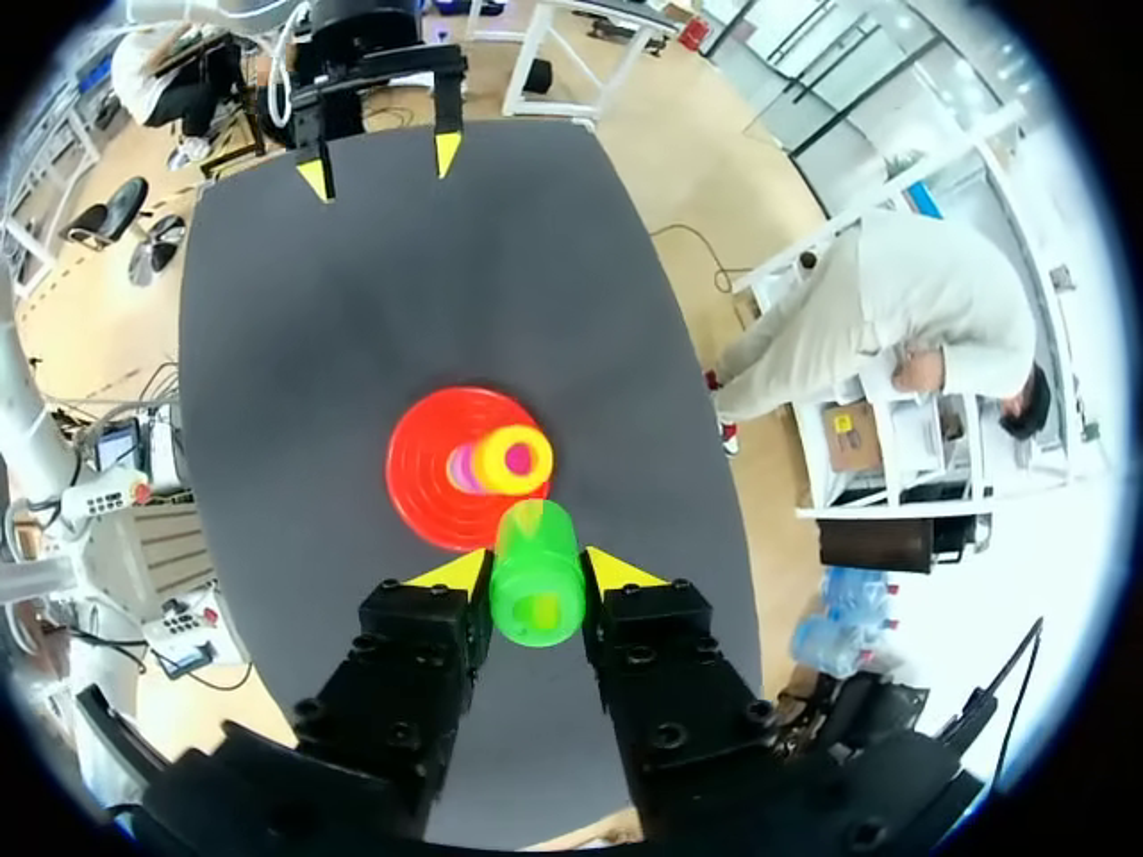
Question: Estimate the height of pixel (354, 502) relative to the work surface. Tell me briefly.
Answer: Its height is 0.000 m.

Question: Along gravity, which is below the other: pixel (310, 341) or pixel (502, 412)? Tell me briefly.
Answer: Pixel (310, 341) is lower.

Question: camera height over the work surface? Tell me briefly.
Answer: The camera is at 0.401 m.

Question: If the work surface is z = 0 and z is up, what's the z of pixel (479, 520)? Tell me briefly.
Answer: It's 0.023 m up.

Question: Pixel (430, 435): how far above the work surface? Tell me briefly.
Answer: Its height is 0.021 m.

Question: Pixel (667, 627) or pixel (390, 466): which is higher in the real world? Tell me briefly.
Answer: Pixel (667, 627) is higher.

